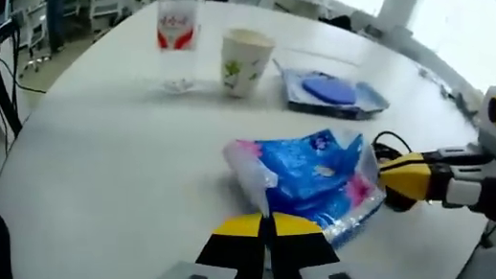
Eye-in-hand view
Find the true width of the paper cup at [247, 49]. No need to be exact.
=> Probably around 6 cm.
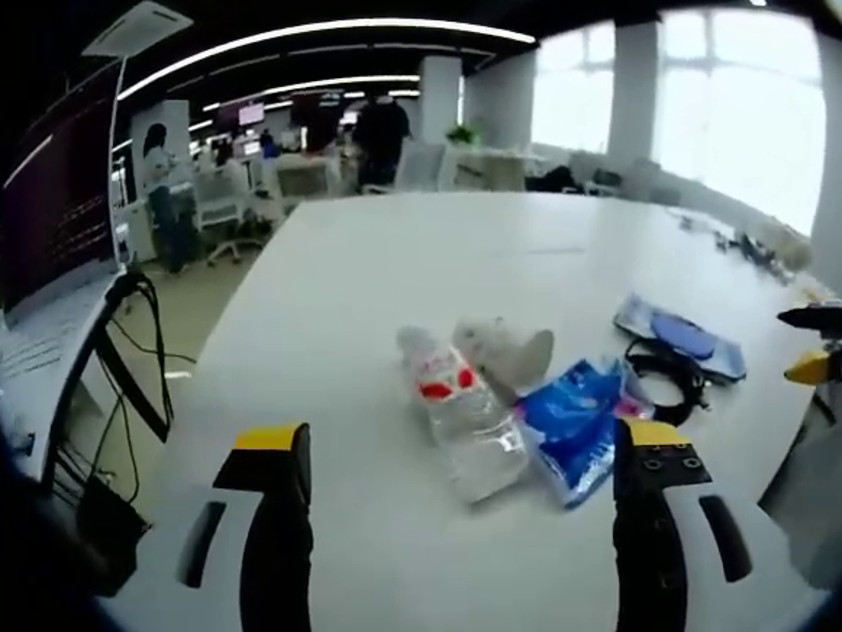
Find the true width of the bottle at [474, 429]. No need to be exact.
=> Probably around 5 cm.
